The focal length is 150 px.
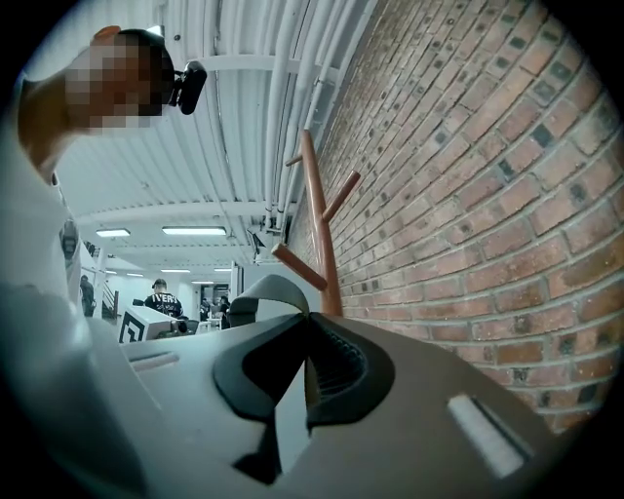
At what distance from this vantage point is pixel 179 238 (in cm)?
294.0

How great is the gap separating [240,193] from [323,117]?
1638 mm

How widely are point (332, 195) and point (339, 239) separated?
300mm

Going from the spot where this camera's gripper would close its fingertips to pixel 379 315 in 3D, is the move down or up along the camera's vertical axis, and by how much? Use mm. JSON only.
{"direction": "down", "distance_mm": 224}

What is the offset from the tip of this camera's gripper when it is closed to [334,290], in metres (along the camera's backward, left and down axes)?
(-0.093, -0.038, 0.010)

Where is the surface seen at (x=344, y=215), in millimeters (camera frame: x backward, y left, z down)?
(-794, -175, -167)

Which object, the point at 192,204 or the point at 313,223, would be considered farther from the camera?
the point at 192,204

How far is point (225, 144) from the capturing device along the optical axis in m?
1.29

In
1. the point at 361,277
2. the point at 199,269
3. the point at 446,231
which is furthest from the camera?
the point at 199,269

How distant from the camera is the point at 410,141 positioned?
0.35 metres

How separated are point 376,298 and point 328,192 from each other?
76.7cm

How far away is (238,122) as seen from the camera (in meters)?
1.10

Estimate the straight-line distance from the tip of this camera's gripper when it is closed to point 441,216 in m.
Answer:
0.41

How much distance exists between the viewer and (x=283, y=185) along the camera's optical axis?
4.931 ft

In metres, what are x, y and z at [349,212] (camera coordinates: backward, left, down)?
(-0.740, -0.190, -0.172)

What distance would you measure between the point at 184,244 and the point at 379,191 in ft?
15.24

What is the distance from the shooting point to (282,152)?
1326 millimetres

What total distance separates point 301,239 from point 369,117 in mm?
1448

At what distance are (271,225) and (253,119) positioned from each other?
1617mm

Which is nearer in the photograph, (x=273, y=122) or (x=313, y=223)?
(x=313, y=223)

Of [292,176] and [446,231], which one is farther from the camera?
[292,176]

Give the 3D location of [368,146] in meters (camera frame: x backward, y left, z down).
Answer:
(-0.551, -0.242, -0.437)

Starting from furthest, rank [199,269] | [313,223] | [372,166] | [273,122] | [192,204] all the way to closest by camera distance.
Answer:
[199,269]
[192,204]
[273,122]
[372,166]
[313,223]

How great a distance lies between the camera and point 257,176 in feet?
5.97

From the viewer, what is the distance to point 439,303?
0.987ft

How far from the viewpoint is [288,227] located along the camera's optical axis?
2.86 metres

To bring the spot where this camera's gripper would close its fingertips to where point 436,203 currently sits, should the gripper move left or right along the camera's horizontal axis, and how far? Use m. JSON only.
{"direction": "right", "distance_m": 0.330}
